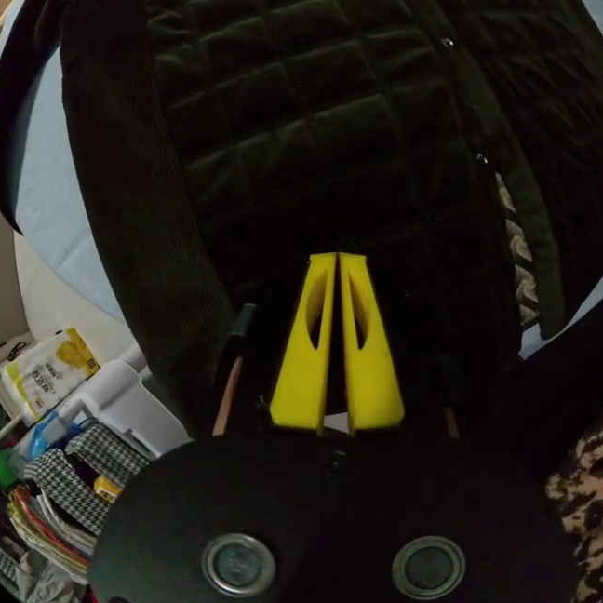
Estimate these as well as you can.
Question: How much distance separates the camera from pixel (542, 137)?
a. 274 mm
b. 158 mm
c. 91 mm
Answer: b

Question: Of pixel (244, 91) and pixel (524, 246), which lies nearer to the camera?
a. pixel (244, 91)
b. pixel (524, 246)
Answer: a

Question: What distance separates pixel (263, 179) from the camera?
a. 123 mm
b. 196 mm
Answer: b

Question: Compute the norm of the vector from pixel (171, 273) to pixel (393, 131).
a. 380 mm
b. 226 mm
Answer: b

